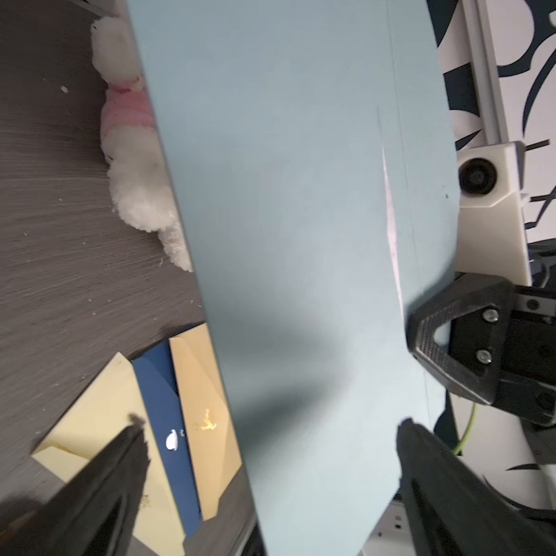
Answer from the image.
Looking at this photo, what's the depth of the envelope at x=215, y=454?

The envelope at x=215, y=454 sits about 15.8 inches away.

Vertically, in the gripper's view, how far is the envelope at x=215, y=454 from the jaws' center line?

Around 11.6 inches down, I think.

distance left right from fingers to the envelope at x=215, y=454?

It's 2.7 inches left.

